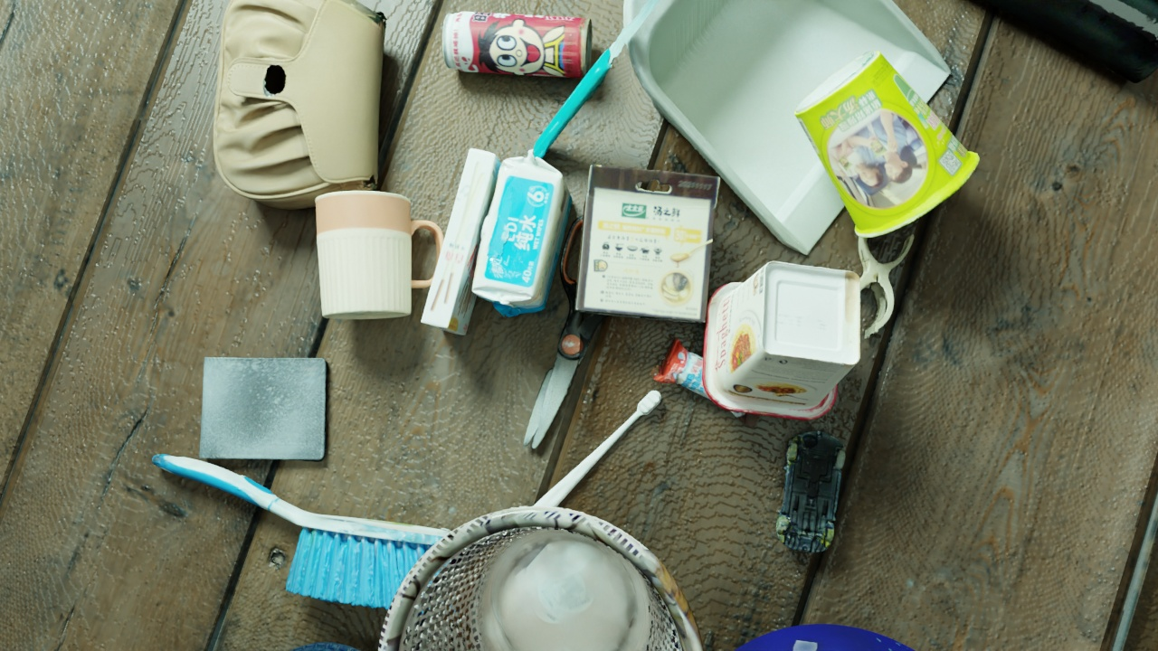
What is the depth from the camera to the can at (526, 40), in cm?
76.8
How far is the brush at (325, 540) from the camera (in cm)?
75.3
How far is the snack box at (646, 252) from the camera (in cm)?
72.5
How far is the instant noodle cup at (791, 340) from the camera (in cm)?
67.7
